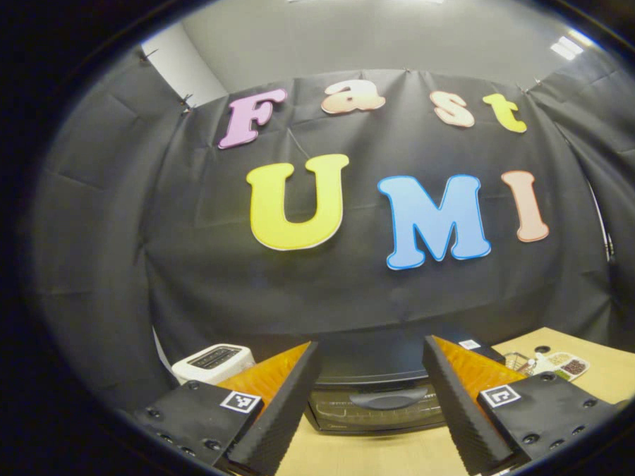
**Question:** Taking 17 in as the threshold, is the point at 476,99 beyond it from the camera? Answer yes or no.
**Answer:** yes

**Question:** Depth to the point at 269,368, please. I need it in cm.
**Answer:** Maybe 10.9 cm.

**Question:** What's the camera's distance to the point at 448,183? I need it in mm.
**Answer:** About 658 mm.

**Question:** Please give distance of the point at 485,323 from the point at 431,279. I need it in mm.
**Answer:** It comes to 283 mm.

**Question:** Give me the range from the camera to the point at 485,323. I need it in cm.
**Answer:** 54.9 cm or so.

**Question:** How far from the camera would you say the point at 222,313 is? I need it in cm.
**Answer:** I'd estimate 69.2 cm.

